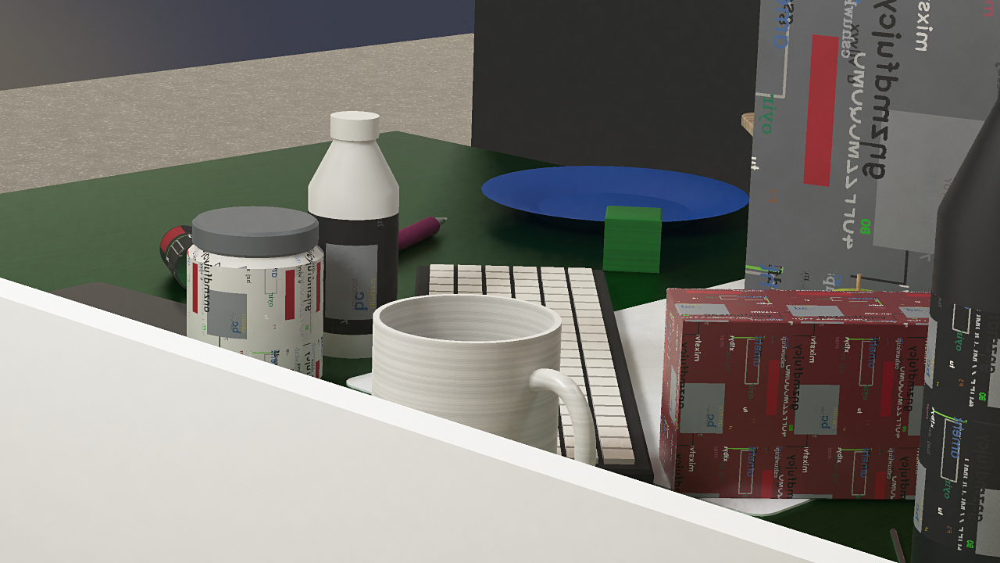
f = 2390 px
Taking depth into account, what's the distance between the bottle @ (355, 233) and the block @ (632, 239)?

0.31 m

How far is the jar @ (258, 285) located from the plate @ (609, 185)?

0.65 m

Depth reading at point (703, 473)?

1.23 m

